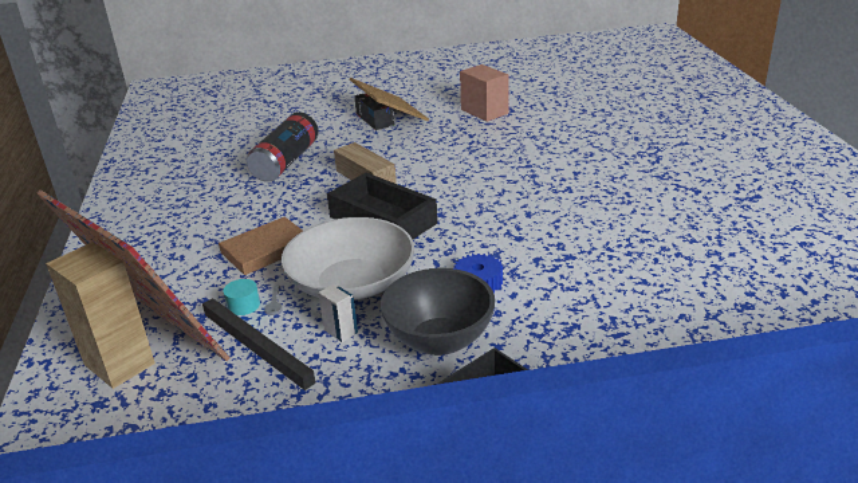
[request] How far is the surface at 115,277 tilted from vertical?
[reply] 0 degrees
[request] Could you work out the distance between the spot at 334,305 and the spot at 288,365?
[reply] 0.074 m
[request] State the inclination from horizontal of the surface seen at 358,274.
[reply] 0 degrees
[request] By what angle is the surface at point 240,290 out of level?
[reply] 2 degrees
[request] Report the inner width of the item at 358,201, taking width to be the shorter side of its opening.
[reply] 0.056 m
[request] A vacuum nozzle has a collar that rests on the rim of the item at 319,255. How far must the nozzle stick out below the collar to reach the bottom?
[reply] 0.036 m
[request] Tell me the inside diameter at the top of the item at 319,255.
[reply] 0.143 m
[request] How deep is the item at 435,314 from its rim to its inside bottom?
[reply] 0.044 m
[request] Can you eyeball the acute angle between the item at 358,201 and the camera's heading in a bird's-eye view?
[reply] 47 degrees
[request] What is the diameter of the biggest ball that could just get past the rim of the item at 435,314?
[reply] 0.104 m
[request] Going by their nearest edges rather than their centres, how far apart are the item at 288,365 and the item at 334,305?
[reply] 0.056 m
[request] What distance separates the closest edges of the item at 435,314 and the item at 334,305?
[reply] 0.029 m
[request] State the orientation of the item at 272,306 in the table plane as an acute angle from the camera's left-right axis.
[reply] 78 degrees
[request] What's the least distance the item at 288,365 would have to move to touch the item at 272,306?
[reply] 0.033 m
